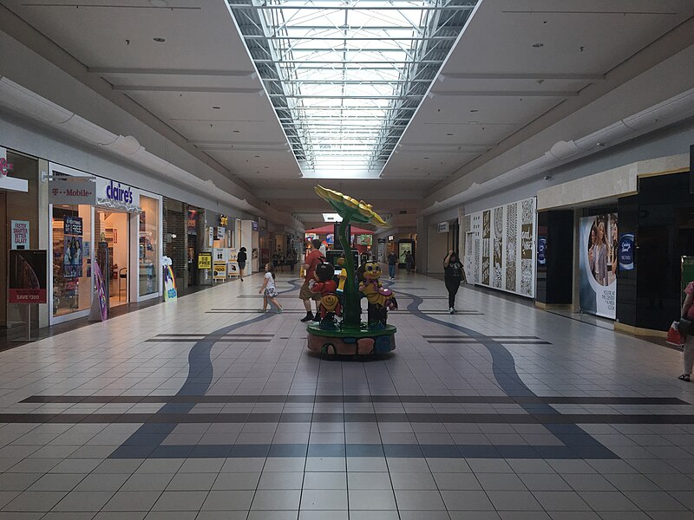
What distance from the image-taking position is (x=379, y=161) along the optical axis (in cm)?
2327

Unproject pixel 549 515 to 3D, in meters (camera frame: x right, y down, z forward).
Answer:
(1.14, 1.44, 2.86)

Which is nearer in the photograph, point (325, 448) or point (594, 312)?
point (325, 448)

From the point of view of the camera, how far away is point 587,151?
10.8m

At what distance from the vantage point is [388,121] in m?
16.5

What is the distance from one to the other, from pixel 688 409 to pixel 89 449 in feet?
17.4

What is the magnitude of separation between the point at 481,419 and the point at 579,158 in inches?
361

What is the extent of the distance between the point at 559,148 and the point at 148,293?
11537 mm

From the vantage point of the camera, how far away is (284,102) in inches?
569

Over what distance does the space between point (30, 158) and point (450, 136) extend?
11457 millimetres

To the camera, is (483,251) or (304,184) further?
(304,184)

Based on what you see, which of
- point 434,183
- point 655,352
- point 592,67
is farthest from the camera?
point 434,183

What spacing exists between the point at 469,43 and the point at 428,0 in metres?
0.99

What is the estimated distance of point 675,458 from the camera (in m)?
3.72

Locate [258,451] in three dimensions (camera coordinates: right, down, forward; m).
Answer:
(-0.65, 1.41, 3.75)

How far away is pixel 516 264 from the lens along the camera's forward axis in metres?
16.0

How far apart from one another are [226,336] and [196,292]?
9.04 metres

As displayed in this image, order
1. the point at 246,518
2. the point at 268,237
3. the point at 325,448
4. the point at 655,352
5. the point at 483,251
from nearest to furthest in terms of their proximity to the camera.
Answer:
the point at 246,518, the point at 325,448, the point at 655,352, the point at 483,251, the point at 268,237

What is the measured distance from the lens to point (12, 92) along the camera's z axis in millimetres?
6918

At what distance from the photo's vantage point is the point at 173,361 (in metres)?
6.74

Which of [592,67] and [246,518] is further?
[592,67]

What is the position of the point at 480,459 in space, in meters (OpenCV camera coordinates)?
(0.95, 1.42, 3.62)

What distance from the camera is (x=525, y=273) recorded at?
15.2 meters
